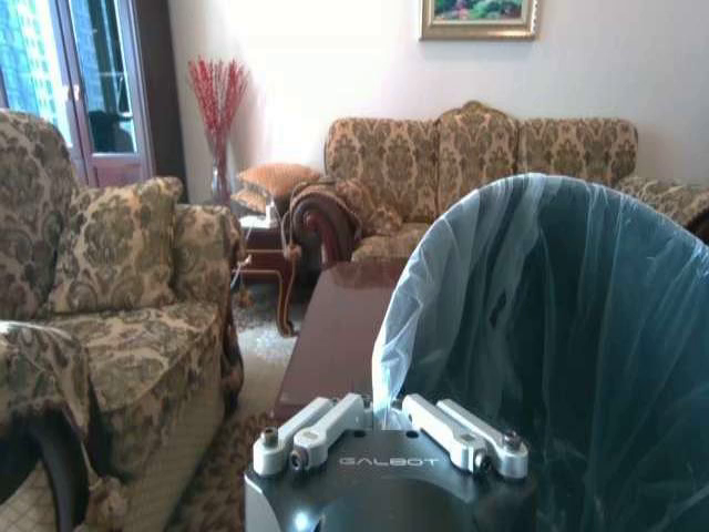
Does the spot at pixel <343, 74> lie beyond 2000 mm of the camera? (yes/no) yes
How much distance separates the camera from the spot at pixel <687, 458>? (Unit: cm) about 21.5 cm
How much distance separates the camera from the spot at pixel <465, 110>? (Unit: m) about 2.630 m
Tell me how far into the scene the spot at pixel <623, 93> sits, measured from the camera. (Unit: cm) about 267.8 cm
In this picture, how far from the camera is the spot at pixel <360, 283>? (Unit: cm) about 135.8 cm
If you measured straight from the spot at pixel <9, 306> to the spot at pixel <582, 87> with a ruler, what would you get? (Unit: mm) about 3390 mm
